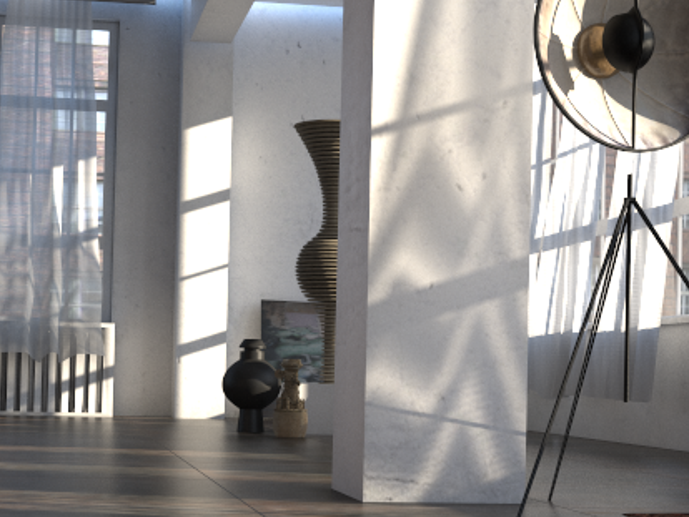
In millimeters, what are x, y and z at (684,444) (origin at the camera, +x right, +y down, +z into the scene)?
(2187, 1202, 9546)

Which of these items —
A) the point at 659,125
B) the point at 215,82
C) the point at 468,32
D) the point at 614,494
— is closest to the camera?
the point at 659,125

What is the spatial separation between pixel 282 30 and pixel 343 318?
29.8ft

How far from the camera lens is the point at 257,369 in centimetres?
1075

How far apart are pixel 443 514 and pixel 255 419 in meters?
6.18

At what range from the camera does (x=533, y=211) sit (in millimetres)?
12163

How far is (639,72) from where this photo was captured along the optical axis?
504 cm

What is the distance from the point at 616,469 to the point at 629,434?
315 centimetres

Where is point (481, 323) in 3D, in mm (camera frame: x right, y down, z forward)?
(484, 231, 5239)

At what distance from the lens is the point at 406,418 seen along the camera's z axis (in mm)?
5160

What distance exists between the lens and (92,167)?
44.6 feet

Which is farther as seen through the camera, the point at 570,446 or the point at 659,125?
the point at 570,446

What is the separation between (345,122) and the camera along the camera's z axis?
5679mm

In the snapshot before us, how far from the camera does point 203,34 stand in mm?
13297

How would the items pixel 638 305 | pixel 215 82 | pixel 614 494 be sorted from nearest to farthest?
1. pixel 614 494
2. pixel 638 305
3. pixel 215 82

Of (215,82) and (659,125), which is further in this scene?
(215,82)

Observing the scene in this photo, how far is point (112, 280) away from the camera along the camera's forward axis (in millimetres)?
13787

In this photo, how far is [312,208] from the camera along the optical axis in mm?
14246

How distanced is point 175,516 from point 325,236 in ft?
21.7

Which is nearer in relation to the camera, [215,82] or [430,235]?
[430,235]

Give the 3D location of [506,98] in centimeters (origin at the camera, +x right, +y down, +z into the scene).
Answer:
(57, -57, 531)

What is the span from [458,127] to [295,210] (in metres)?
8.98

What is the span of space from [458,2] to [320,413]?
5.72 m
